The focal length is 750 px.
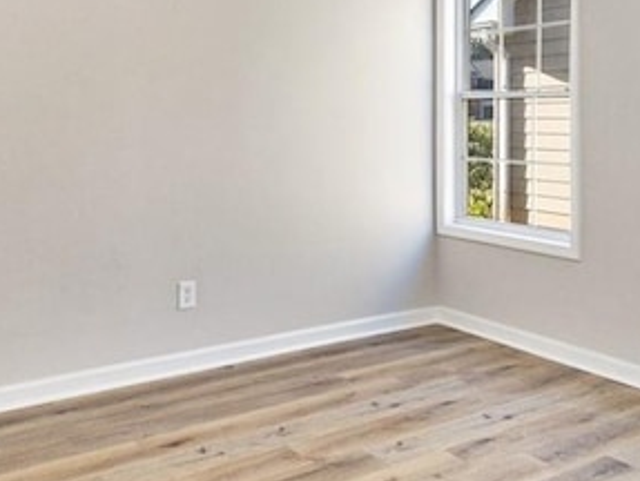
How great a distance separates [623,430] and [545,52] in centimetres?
209

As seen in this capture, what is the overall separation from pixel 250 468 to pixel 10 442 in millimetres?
1008

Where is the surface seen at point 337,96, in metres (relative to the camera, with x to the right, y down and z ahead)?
(0.10, -0.84, 4.28)

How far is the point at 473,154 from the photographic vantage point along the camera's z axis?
4708mm

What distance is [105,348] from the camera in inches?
147

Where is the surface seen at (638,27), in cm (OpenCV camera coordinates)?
(156, -104, 354)

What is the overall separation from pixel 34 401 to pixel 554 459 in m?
2.24

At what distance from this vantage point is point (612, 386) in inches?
147

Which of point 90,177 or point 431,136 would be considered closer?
point 90,177

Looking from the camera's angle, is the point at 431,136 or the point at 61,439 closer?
the point at 61,439

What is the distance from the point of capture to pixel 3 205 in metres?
3.37

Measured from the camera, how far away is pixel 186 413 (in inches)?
136

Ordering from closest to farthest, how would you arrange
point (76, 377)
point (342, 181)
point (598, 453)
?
point (598, 453) → point (76, 377) → point (342, 181)

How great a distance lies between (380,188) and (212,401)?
1.65 meters

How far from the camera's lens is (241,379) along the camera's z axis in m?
3.86

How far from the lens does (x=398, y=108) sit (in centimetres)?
454

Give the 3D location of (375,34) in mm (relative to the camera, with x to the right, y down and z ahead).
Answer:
(334, -1238, 4380)

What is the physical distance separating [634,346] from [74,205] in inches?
109

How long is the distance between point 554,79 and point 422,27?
3.00 ft

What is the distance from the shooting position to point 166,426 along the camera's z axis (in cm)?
332

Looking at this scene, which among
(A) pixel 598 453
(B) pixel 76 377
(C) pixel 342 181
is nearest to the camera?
(A) pixel 598 453

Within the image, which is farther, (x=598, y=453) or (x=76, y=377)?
(x=76, y=377)

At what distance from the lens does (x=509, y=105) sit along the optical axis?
4.44m
